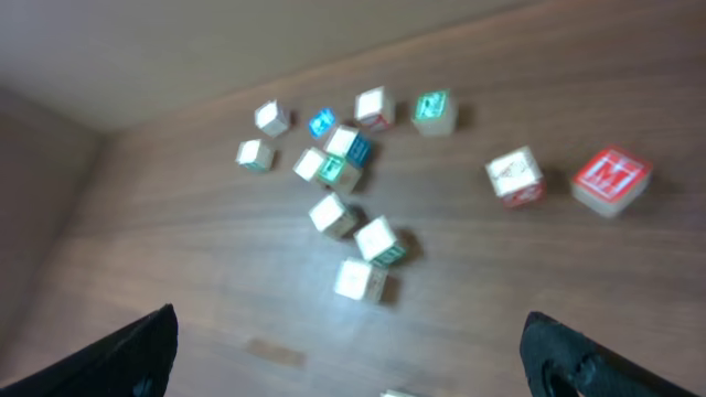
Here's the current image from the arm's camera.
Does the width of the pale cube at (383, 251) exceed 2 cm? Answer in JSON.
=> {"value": true}
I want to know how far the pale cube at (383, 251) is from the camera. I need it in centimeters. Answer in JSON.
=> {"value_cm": 31.2}
